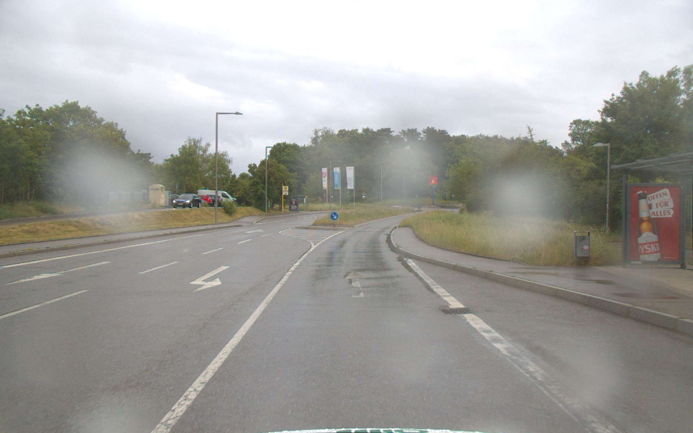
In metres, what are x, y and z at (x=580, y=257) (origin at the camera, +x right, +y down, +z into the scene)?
(5.90, 1.09, 15.07)

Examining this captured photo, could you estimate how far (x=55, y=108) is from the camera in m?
60.7

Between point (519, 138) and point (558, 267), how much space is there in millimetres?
38137

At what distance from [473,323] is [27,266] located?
37.9 feet

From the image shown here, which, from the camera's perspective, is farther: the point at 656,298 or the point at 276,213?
the point at 276,213

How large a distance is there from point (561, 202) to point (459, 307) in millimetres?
29874

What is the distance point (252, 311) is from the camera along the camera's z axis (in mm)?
9166

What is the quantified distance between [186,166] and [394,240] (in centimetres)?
4949

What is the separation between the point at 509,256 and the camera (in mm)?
16591

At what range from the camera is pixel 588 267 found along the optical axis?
46.2 ft

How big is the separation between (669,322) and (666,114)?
26.5 m

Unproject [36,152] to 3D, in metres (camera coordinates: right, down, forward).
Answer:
(-20.95, -3.82, 38.71)

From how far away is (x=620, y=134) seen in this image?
31.7 meters

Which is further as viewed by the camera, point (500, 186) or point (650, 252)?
point (500, 186)

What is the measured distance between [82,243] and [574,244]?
16712 millimetres

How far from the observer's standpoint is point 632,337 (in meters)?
7.30

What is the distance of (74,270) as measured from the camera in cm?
1411

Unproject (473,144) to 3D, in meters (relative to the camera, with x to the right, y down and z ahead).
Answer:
(10.90, -5.83, 52.46)

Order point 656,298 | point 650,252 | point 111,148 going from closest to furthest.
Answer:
point 656,298 < point 650,252 < point 111,148

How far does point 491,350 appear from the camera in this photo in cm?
671

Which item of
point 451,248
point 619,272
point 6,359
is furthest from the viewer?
point 451,248

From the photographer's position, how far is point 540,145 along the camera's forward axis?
169ft
